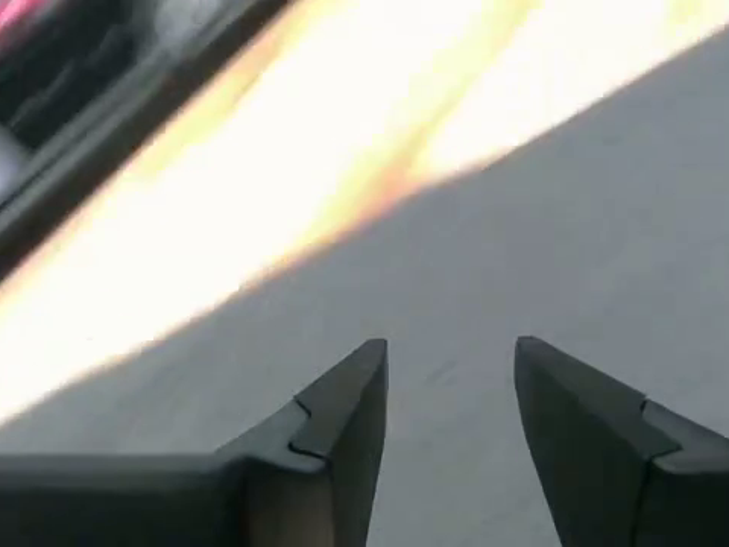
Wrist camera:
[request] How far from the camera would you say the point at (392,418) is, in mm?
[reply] ~195 mm
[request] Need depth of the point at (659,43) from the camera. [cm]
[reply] ~25.6 cm
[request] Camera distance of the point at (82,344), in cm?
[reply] ~23.5 cm
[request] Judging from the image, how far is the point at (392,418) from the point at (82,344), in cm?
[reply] ~14.6 cm
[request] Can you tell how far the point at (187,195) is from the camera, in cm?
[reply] ~26.1 cm
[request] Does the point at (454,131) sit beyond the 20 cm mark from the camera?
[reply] Yes
